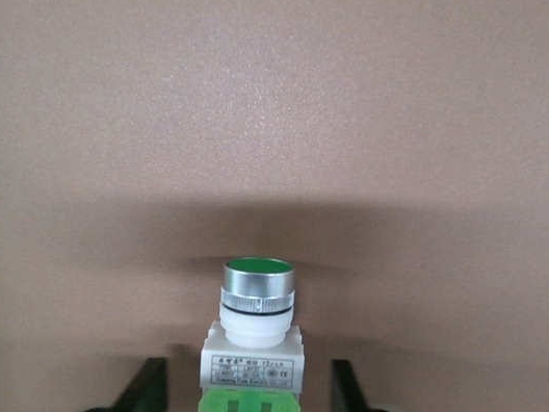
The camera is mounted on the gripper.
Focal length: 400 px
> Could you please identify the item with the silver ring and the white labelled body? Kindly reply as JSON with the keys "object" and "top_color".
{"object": "push button", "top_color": "green"}
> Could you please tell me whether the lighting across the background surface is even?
No, the surface has a brighter patch toward the top and darker, soft shadows lower down.
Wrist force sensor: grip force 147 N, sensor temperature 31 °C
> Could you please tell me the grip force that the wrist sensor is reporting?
The wrist sensor reports a grip force of 147 N.
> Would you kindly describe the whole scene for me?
A push button with a green top and a silver metal ring sits on a white housing with a printed label, with a bright green part below it. Behind it is a plain, brownish-pink surface with soft shadows. Two dark gripper fingers show at the bottom edge, one on either side of the button.
> How much distance separates the camera from the green button at (250, 371)? Give it in m.
approximately 0.145 metres
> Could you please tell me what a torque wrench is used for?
A torque wrench is used to tighten bolts or nuts to a specific torque.
